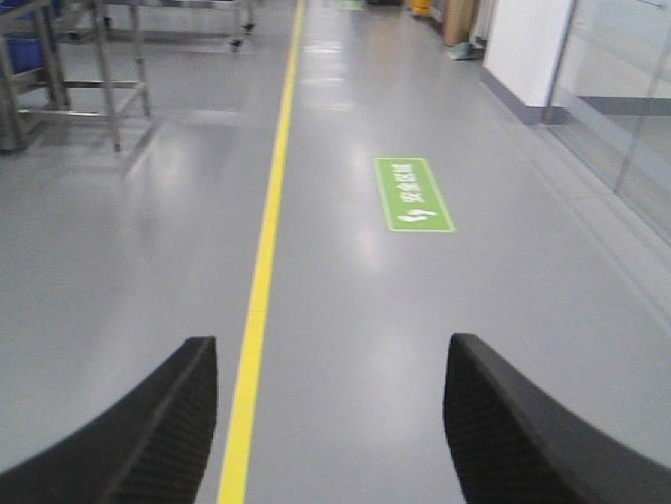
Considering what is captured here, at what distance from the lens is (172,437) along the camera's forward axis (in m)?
0.088

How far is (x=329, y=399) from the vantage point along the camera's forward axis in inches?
57.75

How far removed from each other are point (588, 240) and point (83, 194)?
7.030ft

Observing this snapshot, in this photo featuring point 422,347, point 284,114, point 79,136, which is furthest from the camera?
point 284,114

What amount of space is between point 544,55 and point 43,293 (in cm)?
291.9

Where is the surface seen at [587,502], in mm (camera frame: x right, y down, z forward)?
(29, 29, 65)

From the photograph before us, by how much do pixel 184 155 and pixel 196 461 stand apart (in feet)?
9.448

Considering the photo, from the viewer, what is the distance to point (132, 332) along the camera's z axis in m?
1.657

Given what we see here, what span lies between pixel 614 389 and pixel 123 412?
1710 millimetres

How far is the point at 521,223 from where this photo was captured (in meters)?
2.347

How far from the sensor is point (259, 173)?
2.677 m

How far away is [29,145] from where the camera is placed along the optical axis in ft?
9.416

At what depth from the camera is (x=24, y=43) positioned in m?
3.098

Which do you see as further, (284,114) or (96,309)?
(284,114)

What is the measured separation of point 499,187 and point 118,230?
5.641 ft

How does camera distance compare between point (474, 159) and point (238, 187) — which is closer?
point (238, 187)

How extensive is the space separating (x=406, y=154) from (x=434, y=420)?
71.15 inches

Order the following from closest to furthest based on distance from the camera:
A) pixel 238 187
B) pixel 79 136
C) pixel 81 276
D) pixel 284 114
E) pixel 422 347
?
pixel 422 347
pixel 81 276
pixel 238 187
pixel 79 136
pixel 284 114

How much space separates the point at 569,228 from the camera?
2.326 m

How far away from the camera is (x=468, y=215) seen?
7.824 ft

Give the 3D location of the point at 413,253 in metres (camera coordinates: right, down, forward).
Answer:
(0.299, 0.004, 2.105)

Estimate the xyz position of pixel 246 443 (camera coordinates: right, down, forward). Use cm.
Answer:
(-21.6, 46.0, 134.0)

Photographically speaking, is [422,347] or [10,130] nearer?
[422,347]
